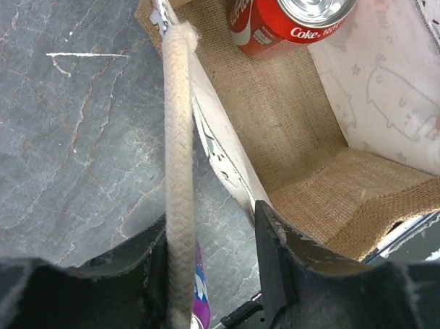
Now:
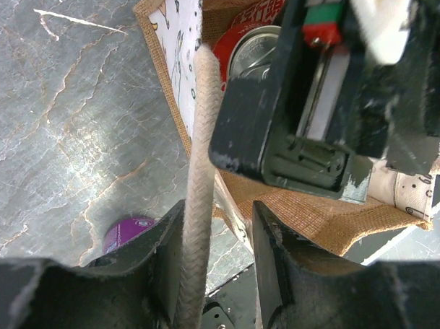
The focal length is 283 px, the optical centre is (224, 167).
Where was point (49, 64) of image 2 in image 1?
[66, 99]
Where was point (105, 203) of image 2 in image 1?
[136, 218]
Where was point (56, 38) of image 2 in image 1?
[68, 75]
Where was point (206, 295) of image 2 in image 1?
[250, 299]
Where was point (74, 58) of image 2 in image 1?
[86, 90]
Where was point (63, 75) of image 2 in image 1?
[79, 107]
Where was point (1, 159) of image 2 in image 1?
[43, 189]
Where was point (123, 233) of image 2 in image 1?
hidden
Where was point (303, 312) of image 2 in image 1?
on the gripper
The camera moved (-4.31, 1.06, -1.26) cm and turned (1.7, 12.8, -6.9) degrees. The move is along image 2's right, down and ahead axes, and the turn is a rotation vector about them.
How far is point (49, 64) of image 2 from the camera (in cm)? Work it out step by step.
Same point in image 1: (66, 99)
Lens distortion: small
With the camera's turn undone = (66, 99) rotated by (-1.7, -12.8, 6.9) degrees = (-17, 72)
Shift in x = -17 - 49 = -66 px
Pixels from centre = -17 - 224 = -241 px
Depth = (focal length * move right - pixels from centre * move ahead) / shift = (283 * (-4.31) - (-241) * (-1.26)) / (-66) = (-1219.73 - 303.66) / (-66) = -1523.39 / (-66) = 23.1 cm
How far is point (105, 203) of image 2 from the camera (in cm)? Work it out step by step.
Same point in image 1: (136, 218)
Lens distortion: small
With the camera's turn undone = (136, 218) rotated by (-1.7, -12.8, 6.9) degrees = (53, 216)
Shift in x = 53 - 105 = -52 px
Pixels from centre = 53 - 224 = -171 px
Depth = (focal length * move right - pixels from centre * move ahead) / shift = (283 * (-4.31) - (-171) * (-1.26)) / (-52) = (-1219.73 - 215.46) / (-52) = -1435.19 / (-52) = 27.6 cm
